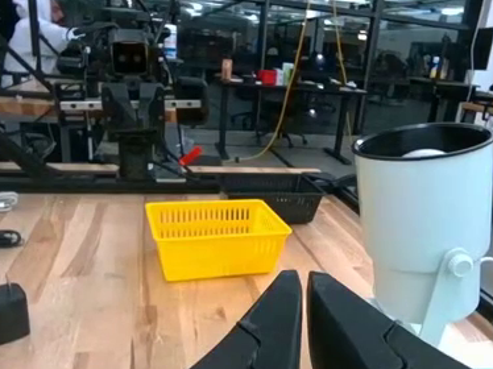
In image coordinates where x increases rightward, what sign, negative or positive, does the horizontal displacement from the cylinder seen at column 423, row 164 to the plug seen at column 1, row 299 have?
A) positive B) negative
Answer: B)
Suppose a bug flipped the camera feed horizontally. Would the cylinder seen at column 423, row 164 then show up to the left or right of the plug seen at column 1, row 299?
A) right B) left
Answer: B)
Picture a shutter sliding down over the image from the top. Which gets covered first: the plug seen at column 1, row 299 or the cylinder seen at column 423, row 164?
A) the cylinder B) the plug
Answer: A)
If the photo is revealed on screen with a downward wipe, which of the plug seen at column 1, row 299 or the cylinder seen at column 423, row 164 shows up first?
A) the plug B) the cylinder
Answer: B)
